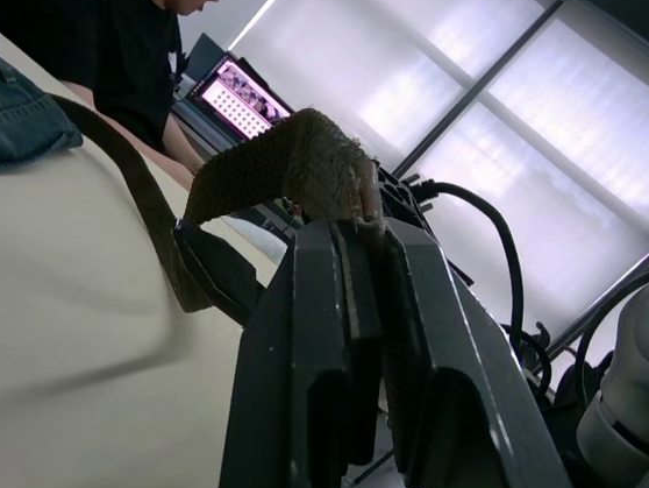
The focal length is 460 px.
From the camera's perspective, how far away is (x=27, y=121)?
39.9 centimetres

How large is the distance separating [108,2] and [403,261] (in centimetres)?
102.6

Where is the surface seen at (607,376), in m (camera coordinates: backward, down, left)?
(-0.295, 0.085, -0.181)

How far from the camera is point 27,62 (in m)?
0.529

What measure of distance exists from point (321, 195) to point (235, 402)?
64 mm

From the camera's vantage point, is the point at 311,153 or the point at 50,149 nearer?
the point at 311,153

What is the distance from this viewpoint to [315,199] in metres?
0.118

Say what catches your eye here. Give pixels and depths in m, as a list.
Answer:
- person (104,25): 0.886 m

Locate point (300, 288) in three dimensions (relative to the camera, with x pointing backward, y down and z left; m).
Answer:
(-0.066, 0.006, 0.004)

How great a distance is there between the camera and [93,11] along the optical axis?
0.828 m

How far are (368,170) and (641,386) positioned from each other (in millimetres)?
272

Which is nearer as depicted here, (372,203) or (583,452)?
(372,203)

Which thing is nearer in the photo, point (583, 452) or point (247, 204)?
point (247, 204)

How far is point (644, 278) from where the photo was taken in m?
0.309

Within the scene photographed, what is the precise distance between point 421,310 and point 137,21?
1093 millimetres

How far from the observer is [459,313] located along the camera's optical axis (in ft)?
0.213

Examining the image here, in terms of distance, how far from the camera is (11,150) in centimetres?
35.5

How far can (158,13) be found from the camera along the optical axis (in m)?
1.014
